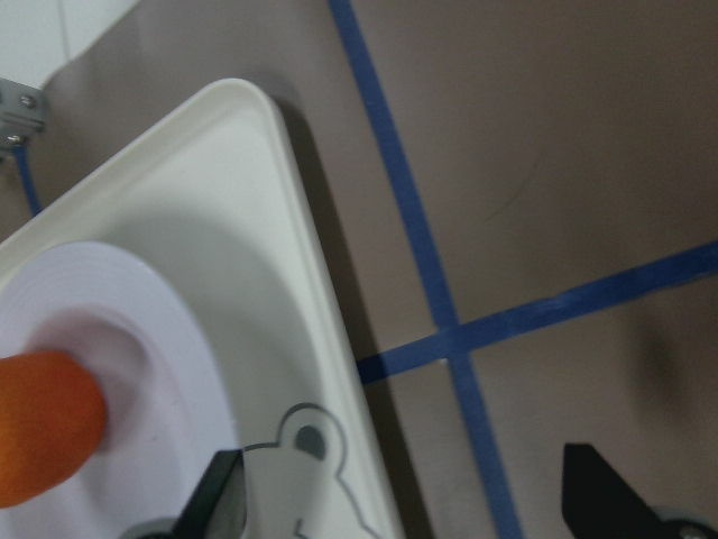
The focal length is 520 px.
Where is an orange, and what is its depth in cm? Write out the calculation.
Pixel: (53, 412)
Edges: (53, 352), (53, 485)
Size in the image = 485 − 352 = 133 px
Actual size ≈ 6.6 cm
Depth = focal length × actual size / size in the image = 520 × 6.6 / 133 = 25.8 cm
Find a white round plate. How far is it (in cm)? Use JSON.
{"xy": [88, 300], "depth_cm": 25.5}
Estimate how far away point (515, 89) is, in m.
0.199
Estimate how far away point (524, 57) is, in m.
0.198
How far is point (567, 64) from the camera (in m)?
0.192
